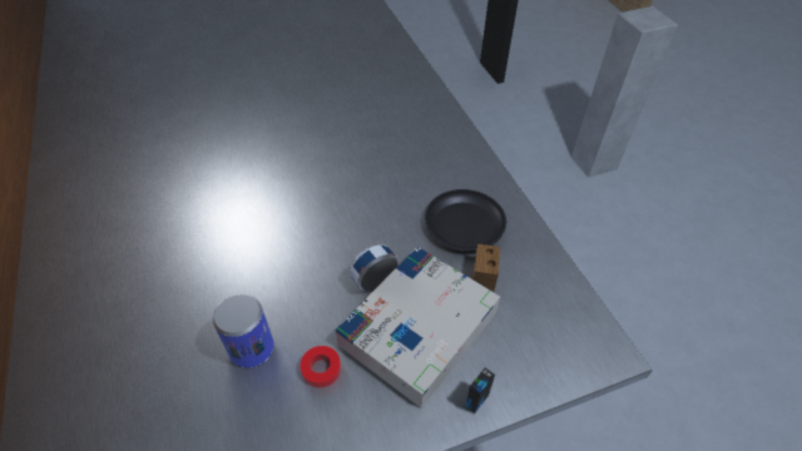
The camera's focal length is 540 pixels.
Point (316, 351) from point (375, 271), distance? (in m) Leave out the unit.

0.165

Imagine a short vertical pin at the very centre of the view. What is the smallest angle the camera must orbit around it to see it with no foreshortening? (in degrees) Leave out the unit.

49

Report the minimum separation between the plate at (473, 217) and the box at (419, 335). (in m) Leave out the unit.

0.055

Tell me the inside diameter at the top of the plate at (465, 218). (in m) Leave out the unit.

0.151

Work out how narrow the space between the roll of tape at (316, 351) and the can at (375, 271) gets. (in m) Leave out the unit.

0.116

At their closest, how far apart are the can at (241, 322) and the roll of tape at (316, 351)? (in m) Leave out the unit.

0.056

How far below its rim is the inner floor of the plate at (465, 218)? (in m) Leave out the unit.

0.017

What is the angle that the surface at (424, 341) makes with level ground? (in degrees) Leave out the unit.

0

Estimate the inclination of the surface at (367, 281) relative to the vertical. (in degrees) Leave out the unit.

1

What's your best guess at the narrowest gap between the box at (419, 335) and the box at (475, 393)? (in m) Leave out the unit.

0.050

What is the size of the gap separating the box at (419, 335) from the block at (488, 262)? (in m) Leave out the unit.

0.016

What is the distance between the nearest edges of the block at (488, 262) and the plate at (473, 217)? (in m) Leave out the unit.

0.012

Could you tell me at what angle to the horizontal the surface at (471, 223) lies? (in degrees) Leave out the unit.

0

